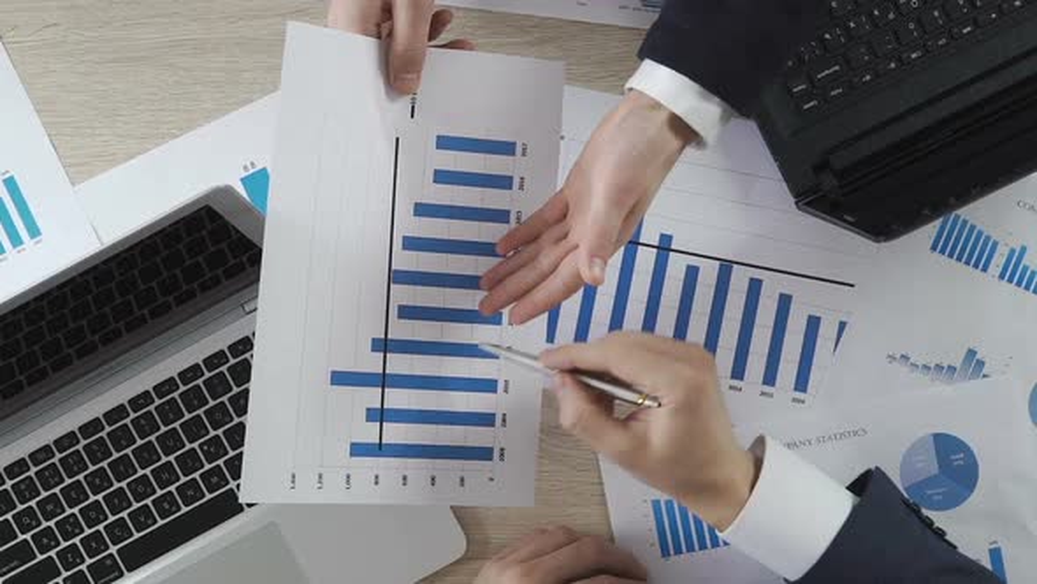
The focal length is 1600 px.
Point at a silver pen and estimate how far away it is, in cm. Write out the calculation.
Position in the image: (580, 375)
Edge pixels: (478, 345), (661, 405)
Span in pixels = sqrt((661 - 478)^2 + (405 - 345)^2) = 193 px
Actual span: about 11.6 cm
Depth = focal length * actual span / span in pixels = 1600 * 11.6 / 193 = 96.2 cm
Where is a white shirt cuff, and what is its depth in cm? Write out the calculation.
Position in the image: (682, 99)
Edge pixels: (638, 69), (723, 127)
Span in pixels = sqrt((723 - 638)^2 + (127 - 69)^2) = 103 px
Actual span: about 6.7 cm
Depth = focal length * actual span / span in pixels = 1600 * 6.7 / 103 = 104.1 cm
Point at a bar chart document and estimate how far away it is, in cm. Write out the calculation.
Position in the image: (398, 278)
Edge pixels: (377, 500), (433, 53)
Span in pixels = sqrt((433 - 377)^2 + (500 - 53)^2) = 450 px
Actual span: about 29.7 cm
Depth = focal length * actual span / span in pixels = 1600 * 29.7 / 450 = 105.6 cm
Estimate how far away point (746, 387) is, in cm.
115.8
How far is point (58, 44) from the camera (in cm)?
110.7
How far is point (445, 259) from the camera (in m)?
1.065
